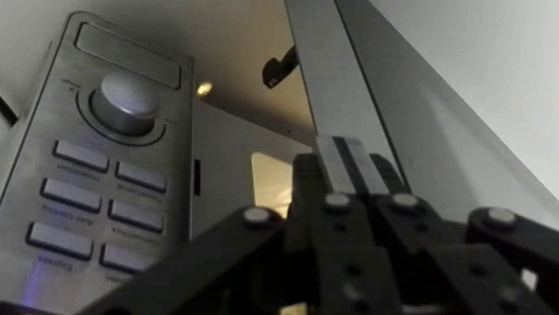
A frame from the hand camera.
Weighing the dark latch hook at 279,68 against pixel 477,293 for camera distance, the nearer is pixel 477,293.
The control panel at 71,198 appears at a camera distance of 0.210 meters.
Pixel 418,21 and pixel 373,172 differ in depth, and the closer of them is pixel 373,172.
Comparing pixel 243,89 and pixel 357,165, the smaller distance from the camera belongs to pixel 357,165.
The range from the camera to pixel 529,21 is 0.355 meters.
